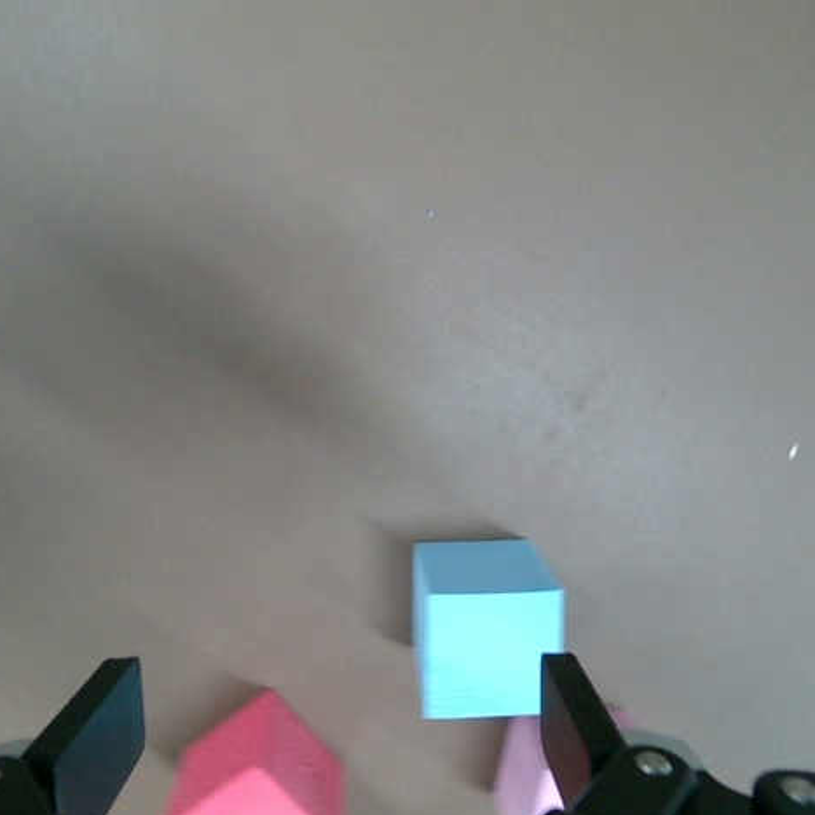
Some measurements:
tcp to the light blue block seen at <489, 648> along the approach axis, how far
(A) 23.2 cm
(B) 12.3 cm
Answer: B
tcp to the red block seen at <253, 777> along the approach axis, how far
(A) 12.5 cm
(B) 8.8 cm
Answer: A
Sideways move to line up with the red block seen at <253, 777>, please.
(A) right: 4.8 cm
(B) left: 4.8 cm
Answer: B
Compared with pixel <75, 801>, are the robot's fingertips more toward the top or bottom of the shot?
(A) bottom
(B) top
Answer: B
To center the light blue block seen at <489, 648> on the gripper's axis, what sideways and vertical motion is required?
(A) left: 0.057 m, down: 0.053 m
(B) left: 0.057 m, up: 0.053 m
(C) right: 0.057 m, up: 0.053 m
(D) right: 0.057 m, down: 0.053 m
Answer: D
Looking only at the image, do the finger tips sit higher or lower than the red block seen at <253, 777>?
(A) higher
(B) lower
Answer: A
